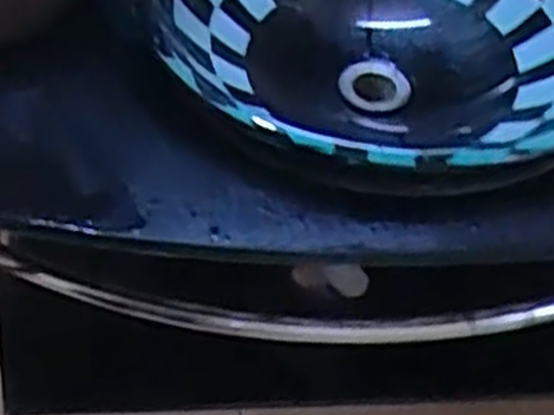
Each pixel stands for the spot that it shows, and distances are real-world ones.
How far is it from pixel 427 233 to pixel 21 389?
542 millimetres

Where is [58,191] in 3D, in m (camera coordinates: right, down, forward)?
(-0.155, -0.011, 0.682)

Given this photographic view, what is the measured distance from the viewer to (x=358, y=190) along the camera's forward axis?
67.1cm

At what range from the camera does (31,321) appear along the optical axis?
92.1 cm

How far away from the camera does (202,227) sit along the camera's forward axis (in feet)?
2.135

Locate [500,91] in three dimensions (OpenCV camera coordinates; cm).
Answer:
(17.4, -9.0, 77.0)

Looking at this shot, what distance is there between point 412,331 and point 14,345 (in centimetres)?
40.9

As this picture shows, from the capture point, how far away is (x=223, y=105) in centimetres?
68.2

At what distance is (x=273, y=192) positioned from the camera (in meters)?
0.688

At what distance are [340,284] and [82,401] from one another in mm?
315

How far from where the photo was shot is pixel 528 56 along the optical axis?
838 mm

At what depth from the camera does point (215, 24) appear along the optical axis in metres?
0.853

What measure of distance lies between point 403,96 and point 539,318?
23.2 centimetres

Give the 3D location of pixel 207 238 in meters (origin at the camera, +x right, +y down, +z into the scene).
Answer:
(-0.046, 0.020, 0.638)

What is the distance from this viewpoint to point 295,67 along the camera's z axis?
868 millimetres

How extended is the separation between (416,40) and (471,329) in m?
0.278

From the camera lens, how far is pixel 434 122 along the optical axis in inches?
30.74
